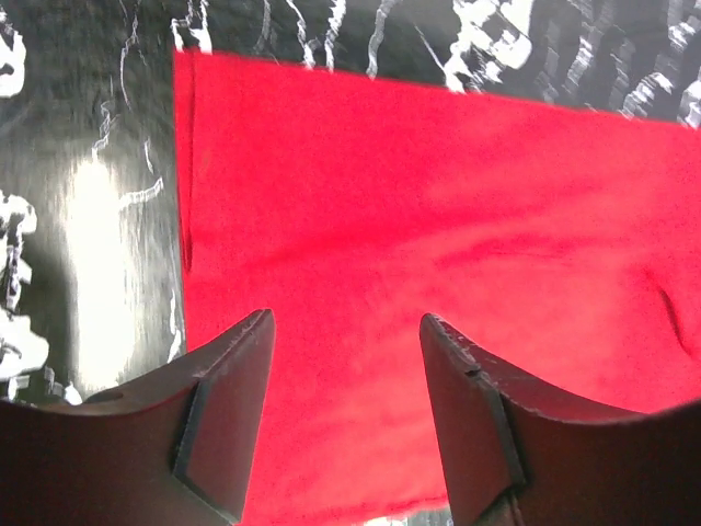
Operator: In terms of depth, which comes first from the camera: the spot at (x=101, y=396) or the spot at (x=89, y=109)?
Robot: spot at (x=101, y=396)
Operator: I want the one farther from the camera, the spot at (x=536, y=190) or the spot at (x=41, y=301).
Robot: spot at (x=536, y=190)
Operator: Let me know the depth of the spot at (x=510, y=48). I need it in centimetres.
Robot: 28.2
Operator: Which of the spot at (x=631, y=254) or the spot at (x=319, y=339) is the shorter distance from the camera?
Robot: spot at (x=319, y=339)
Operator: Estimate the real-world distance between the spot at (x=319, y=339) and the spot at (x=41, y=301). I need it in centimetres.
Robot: 17.0
